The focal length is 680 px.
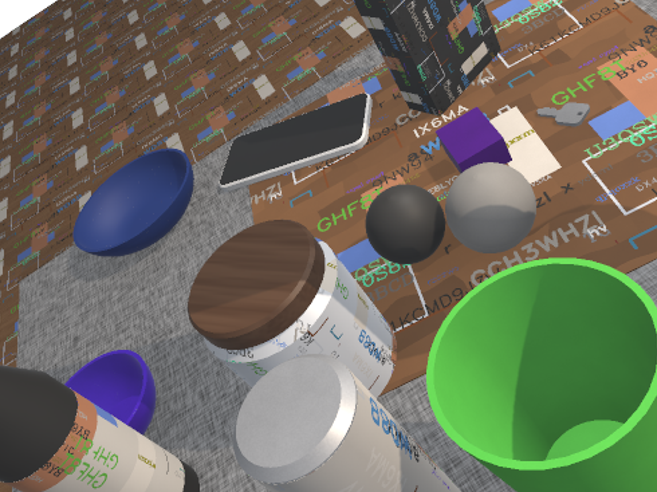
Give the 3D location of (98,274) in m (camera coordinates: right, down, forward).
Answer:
(-0.210, 0.027, 0.657)

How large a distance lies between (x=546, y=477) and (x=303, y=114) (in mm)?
483

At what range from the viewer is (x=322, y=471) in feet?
0.778

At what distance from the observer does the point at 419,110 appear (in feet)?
1.879

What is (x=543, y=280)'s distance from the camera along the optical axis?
26.8 centimetres

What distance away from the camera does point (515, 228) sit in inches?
15.58

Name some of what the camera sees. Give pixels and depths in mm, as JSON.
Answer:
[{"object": "jar", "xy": [287, 306], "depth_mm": 340}, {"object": "bowl", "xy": [136, 204], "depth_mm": 694}, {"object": "key", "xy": [567, 114], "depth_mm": 477}]

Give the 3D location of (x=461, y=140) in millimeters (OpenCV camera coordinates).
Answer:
(97, -76, 486)

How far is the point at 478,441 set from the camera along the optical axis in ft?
0.855

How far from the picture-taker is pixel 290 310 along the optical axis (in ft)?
1.122

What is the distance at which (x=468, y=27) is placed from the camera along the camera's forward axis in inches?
21.39

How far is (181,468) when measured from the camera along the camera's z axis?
0.423 meters
